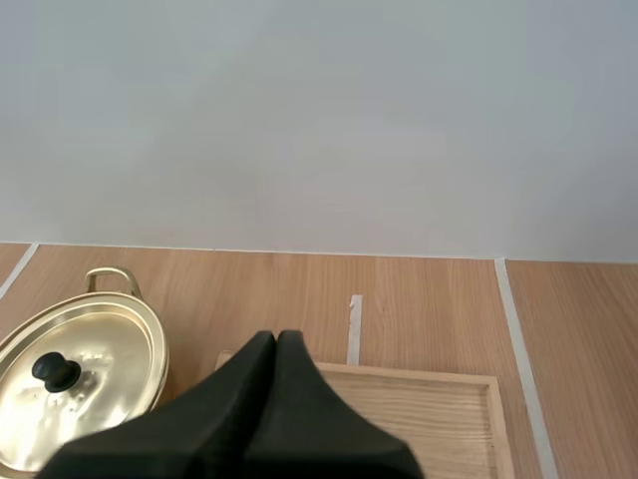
Find the depth of the spot at (601,377). -> 35.4 centimeters.
hey which is further back, the spot at (533,351) or the spot at (527,89) -> The spot at (533,351).
Camera-wise, the spot at (250,325) or the spot at (339,43), which is closer? -> The spot at (339,43).
how far apart the spot at (567,125) and the spot at (527,89) -> 5.2 centimeters.
Estimate the distance between the camera and the spot at (567,125). -> 31.3 centimeters.
What distance is the spot at (195,380) from the camera at? -> 38.9 centimeters.
